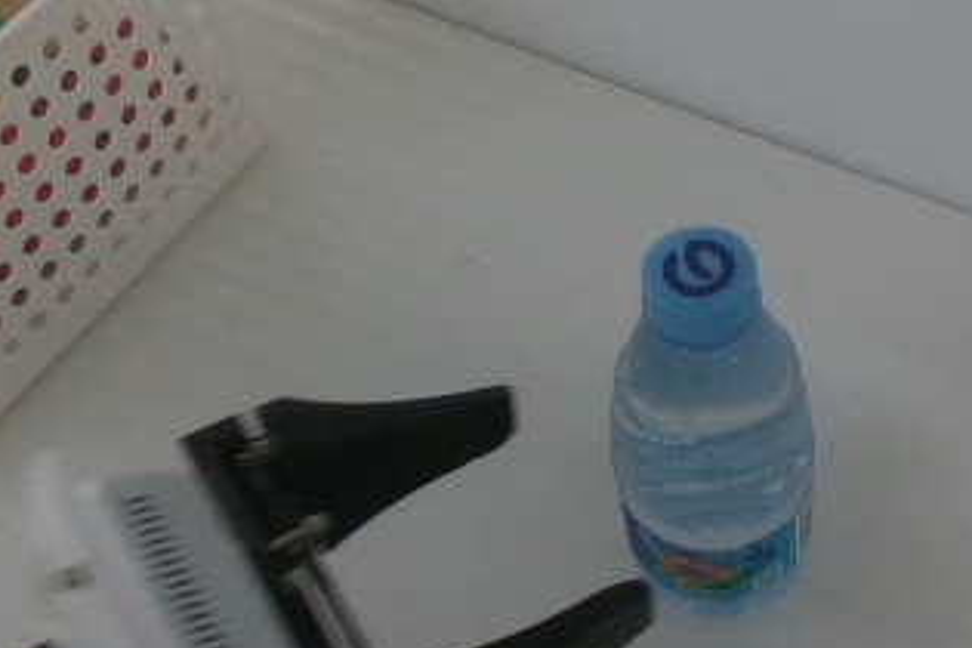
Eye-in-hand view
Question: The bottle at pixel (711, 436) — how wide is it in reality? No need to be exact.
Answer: 6cm

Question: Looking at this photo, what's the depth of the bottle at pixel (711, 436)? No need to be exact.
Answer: 40cm

